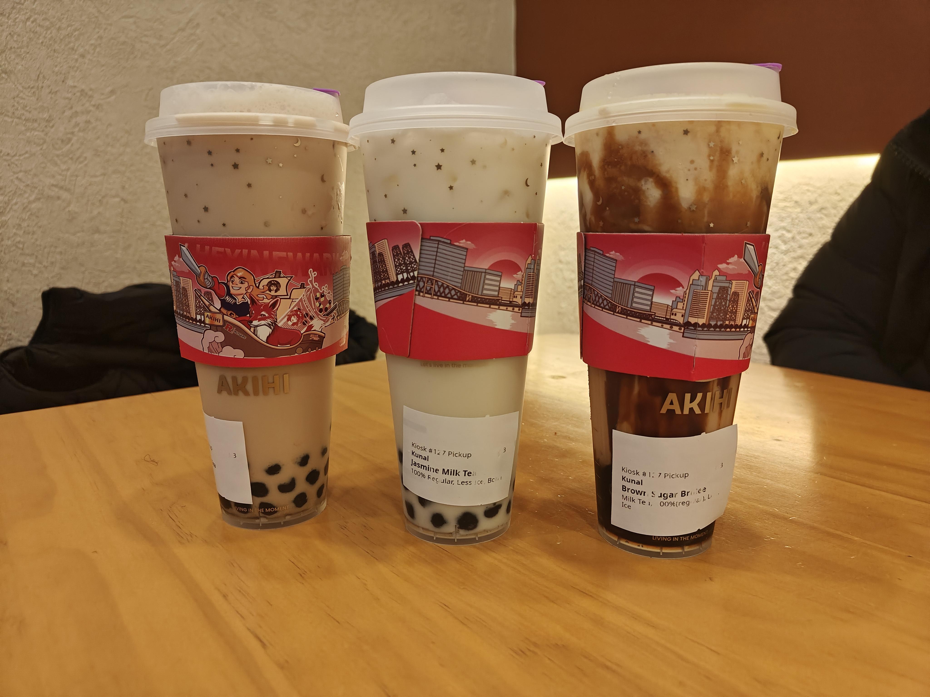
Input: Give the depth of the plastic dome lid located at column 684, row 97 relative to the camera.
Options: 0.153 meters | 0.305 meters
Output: 0.305 meters
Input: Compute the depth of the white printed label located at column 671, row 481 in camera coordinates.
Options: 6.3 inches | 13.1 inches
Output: 13.1 inches
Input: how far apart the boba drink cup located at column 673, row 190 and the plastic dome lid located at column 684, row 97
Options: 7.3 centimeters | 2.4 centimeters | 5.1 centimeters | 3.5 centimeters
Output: 3.5 centimeters
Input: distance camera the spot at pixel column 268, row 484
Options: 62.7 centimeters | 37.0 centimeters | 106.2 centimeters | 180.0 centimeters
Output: 37.0 centimeters
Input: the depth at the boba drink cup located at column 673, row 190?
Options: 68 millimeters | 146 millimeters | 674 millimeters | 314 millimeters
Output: 314 millimeters
